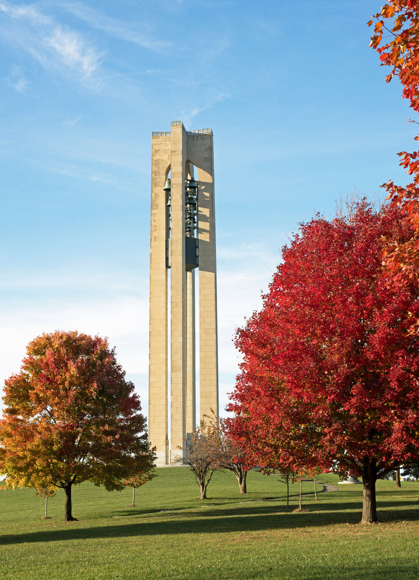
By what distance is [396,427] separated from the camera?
18.3m

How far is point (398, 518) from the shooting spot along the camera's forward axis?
23688 millimetres

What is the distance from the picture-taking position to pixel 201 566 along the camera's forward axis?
46.7 ft

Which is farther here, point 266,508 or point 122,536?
point 266,508

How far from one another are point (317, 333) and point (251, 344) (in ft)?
11.7

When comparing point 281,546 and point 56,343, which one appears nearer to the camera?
point 281,546

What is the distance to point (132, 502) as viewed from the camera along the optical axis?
46188mm

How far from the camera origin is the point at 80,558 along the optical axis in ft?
55.5

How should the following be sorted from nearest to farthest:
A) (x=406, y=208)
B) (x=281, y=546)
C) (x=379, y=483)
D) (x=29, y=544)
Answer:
(x=406, y=208) < (x=281, y=546) < (x=29, y=544) < (x=379, y=483)

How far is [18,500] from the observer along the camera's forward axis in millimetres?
59062

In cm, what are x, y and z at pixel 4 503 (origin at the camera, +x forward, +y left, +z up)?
(5766, 2126, -2214)

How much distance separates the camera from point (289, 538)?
1933cm

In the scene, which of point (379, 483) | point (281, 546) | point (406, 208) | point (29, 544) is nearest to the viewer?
point (406, 208)

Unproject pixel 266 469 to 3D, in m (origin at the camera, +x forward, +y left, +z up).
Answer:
(25.84, -2.65, -8.34)

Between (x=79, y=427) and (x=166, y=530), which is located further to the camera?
(x=79, y=427)

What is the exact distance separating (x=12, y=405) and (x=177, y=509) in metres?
14.8

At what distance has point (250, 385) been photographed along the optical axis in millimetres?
23344

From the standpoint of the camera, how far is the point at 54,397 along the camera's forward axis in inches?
1213

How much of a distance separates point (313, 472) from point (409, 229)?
1182 centimetres

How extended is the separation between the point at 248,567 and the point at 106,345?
21.1 meters

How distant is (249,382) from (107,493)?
42.5 m

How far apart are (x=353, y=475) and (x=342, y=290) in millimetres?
7759

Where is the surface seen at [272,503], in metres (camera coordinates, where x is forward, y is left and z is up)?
(40.50, -4.61, -15.55)
